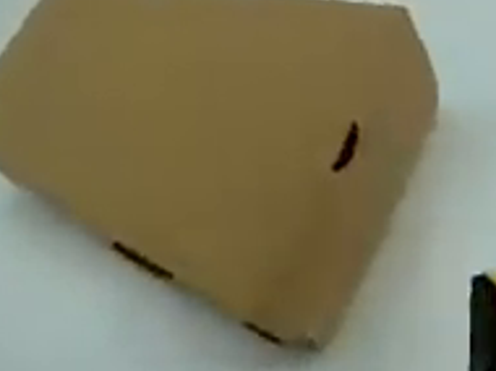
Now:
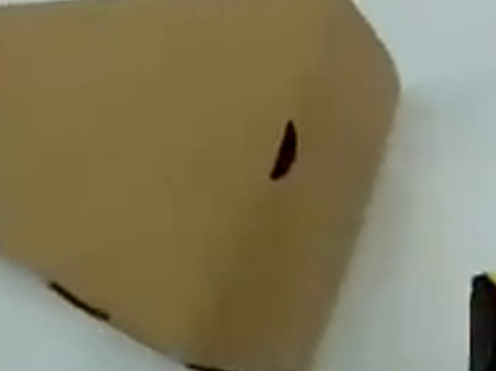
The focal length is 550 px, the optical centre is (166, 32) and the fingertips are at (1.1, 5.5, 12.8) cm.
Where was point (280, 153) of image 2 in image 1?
[342, 148]
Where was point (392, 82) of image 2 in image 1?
[433, 99]
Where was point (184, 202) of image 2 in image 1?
[250, 182]
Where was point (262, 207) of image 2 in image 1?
[316, 194]
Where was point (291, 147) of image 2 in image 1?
[352, 144]
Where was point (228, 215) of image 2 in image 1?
[291, 197]
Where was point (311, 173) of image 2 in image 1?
[362, 170]
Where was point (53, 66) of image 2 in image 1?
[124, 44]
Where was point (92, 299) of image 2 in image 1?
[156, 258]
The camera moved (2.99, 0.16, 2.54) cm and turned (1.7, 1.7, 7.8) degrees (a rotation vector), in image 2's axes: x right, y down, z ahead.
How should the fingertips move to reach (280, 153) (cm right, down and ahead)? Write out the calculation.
Match in image 1: (342, 148)
Lens distortion: too large to triangulate
Depth ≈ 18.3 cm
Right of the camera ≈ 3.9 cm
Down from the camera ≈ 4.2 cm
From the fingertips = (right, down, depth) - fingertips = (3.9, 4.2, 18.3) - (1.1, 5.5, 12.8) = (2.8, -1.3, 5.5) cm
Would closing now pinch that exact spot? no
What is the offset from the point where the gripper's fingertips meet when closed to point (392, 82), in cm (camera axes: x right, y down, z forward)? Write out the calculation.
Match in image 1: (433, 99)
Lens distortion: too large to triangulate
Depth ≈ 23.4 cm
Right of the camera ≈ 10.3 cm
Down from the camera ≈ 2.3 cm
From the fingertips = (right, down, depth) - fingertips = (10.3, 2.3, 23.4) - (1.1, 5.5, 12.8) = (9.2, -3.2, 10.6) cm
Would closing now pinch that exact spot? no
